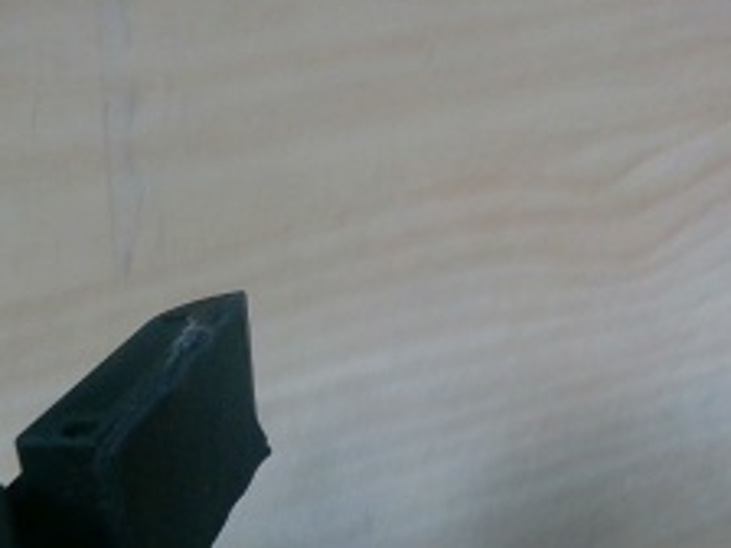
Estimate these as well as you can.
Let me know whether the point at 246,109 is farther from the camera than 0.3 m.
no
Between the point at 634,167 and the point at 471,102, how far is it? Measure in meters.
0.049
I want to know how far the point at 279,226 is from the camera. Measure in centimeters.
17.7
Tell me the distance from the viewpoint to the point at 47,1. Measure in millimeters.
256
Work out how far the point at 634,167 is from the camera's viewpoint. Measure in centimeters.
17.3
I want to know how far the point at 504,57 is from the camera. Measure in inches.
8.2
